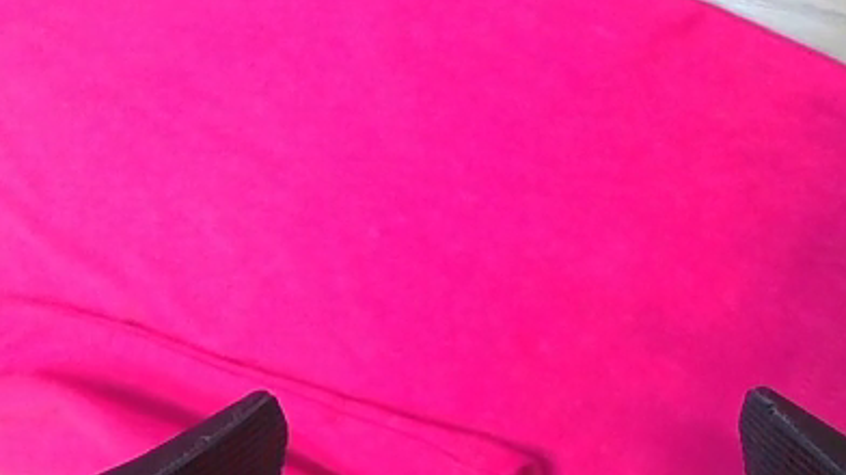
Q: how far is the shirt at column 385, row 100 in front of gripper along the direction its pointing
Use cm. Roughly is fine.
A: about 14 centimeters
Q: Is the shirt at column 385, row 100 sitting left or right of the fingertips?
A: left
